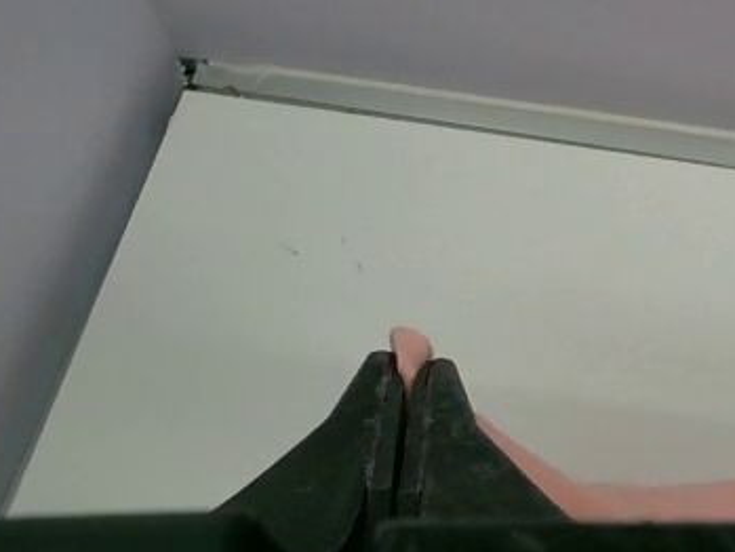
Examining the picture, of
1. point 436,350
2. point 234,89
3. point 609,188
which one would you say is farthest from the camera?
point 234,89

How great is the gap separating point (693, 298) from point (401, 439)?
51.9cm

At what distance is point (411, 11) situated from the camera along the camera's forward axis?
616 millimetres

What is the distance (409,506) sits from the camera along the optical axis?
0.270ft

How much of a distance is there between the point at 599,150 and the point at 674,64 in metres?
0.086

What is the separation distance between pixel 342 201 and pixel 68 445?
0.839ft

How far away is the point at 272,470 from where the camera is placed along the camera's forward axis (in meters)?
0.094

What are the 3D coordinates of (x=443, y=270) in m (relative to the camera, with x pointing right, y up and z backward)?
(0.056, 0.004, -0.598)

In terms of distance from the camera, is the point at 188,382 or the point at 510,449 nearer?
the point at 510,449

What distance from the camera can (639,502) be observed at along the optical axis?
0.500 m

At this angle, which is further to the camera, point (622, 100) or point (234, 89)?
point (234, 89)

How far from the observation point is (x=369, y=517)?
0.262ft

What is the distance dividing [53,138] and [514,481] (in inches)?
22.20

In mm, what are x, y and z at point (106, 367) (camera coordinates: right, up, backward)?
(-178, -63, -586)

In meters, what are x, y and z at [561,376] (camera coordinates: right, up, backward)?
(0.132, -0.068, -0.551)

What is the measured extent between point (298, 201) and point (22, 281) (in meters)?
0.199

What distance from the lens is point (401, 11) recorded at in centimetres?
61.9

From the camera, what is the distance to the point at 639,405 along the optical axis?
1.757 feet

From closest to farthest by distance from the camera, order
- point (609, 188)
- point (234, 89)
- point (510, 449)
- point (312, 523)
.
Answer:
1. point (312, 523)
2. point (510, 449)
3. point (609, 188)
4. point (234, 89)

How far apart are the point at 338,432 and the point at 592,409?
0.464 meters

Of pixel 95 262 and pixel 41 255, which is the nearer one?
pixel 41 255

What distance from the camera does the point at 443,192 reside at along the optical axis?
631 millimetres

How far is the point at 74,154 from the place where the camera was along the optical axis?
61.4 centimetres
